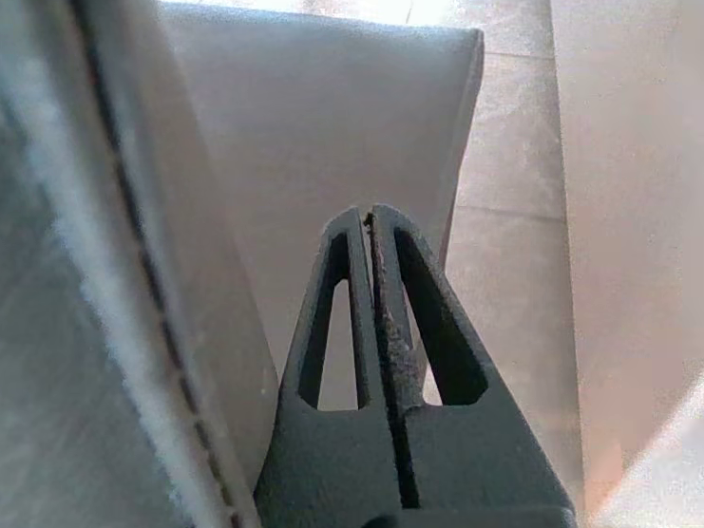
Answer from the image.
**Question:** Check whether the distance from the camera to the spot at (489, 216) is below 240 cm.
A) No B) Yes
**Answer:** B) Yes

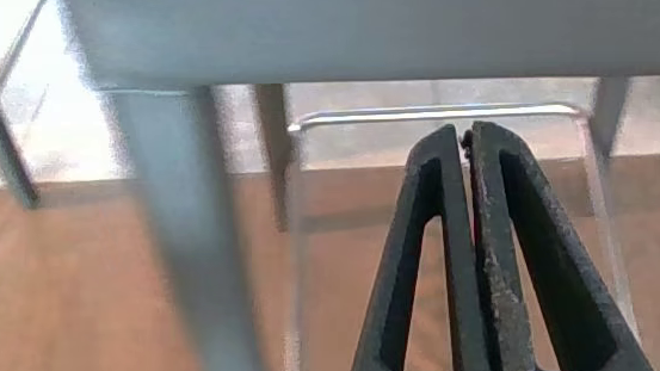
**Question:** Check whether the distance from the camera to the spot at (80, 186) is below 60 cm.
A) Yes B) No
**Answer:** B) No

